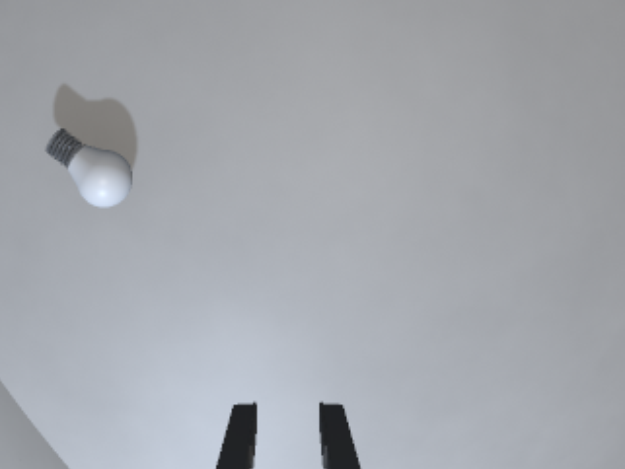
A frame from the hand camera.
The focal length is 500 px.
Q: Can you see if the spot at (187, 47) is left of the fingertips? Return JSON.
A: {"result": true}
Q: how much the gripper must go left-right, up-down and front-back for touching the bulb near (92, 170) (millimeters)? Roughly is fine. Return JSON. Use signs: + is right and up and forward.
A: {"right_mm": -83, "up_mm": 53, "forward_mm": 89}
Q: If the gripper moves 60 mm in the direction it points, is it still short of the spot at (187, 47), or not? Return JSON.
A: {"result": true}
